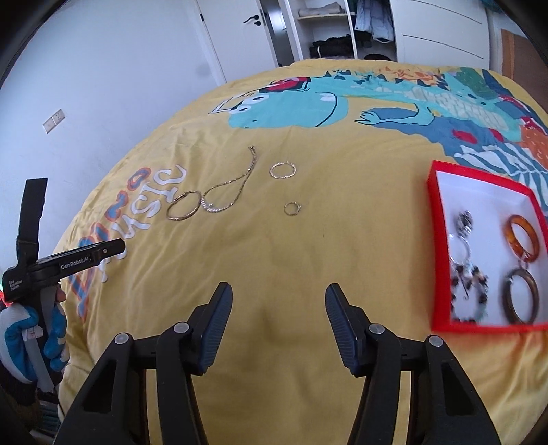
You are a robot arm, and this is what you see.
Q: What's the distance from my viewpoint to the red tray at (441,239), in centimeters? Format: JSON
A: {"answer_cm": 16.4}
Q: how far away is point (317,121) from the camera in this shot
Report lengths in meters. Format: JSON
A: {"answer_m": 0.390}
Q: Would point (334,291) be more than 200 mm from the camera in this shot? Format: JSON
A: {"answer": false}
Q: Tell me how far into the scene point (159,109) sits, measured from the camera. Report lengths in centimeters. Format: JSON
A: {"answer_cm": 139.5}
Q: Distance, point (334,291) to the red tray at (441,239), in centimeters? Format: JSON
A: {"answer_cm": 14.9}
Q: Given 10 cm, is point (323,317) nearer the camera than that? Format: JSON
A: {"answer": false}
